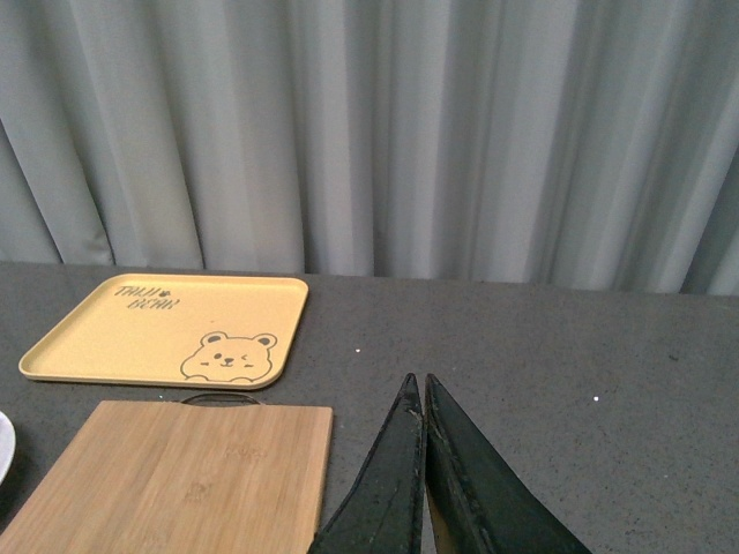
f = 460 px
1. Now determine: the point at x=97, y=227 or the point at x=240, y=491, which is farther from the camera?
That's the point at x=97, y=227.
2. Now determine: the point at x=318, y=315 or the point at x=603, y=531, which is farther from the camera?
That's the point at x=318, y=315.
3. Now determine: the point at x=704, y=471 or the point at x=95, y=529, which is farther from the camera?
That's the point at x=704, y=471.
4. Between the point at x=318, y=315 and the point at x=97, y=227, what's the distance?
It comes to 400mm.
